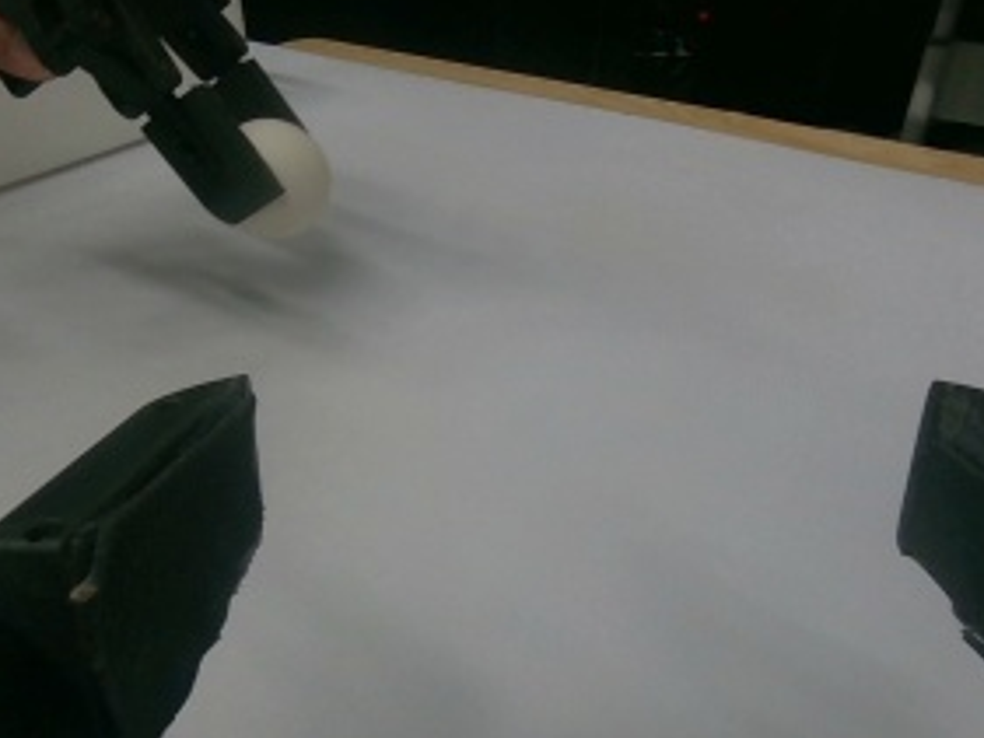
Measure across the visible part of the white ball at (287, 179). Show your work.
Physical size ≈ 3.7 cm
Endpoints: (287, 124), (287, 236)
Size in the image = 236 - 124 = 112 px
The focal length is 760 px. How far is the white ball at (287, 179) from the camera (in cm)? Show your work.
Depth = focal length × physical size / size in the image = 760 × 3.7 / 112 = 25.1 cm
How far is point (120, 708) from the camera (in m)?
0.064
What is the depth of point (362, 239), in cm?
33.6
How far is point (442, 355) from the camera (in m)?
0.265
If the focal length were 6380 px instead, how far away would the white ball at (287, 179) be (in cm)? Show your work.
Depth = focal length × physical size / size in the image = 6380 × 3.7 / 112 = 210.8 cm
